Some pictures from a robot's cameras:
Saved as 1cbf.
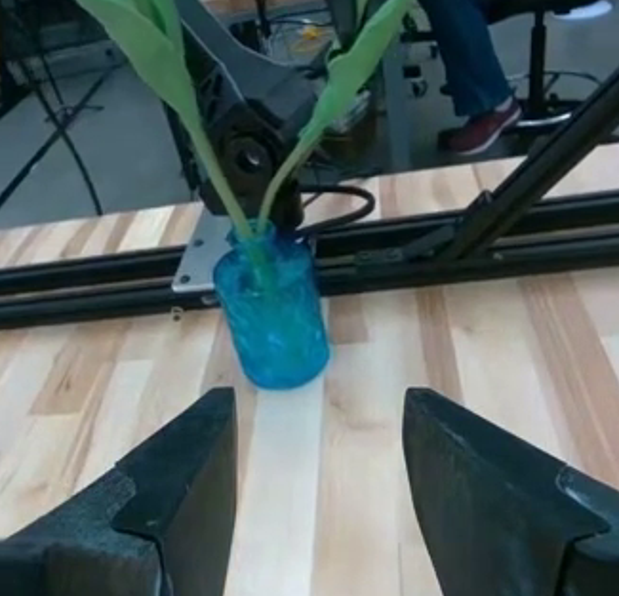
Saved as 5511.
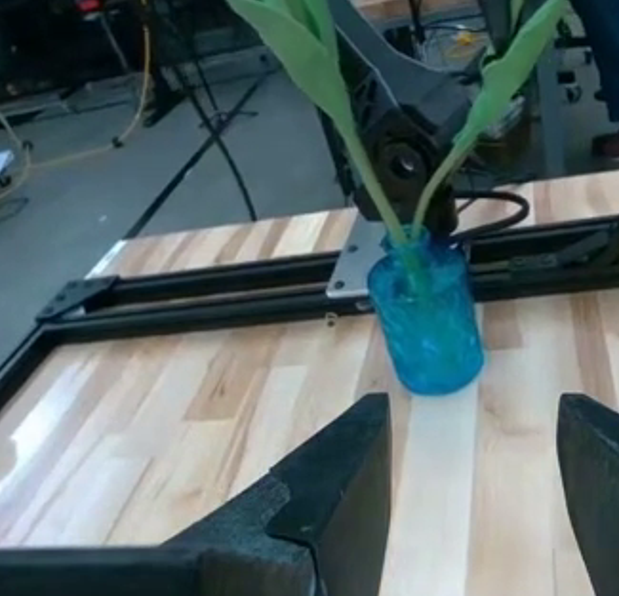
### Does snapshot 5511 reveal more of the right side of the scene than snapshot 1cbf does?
No.

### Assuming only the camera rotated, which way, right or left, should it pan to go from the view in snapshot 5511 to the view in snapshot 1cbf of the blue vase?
Right.

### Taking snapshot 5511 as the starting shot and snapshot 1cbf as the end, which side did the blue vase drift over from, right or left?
Right.

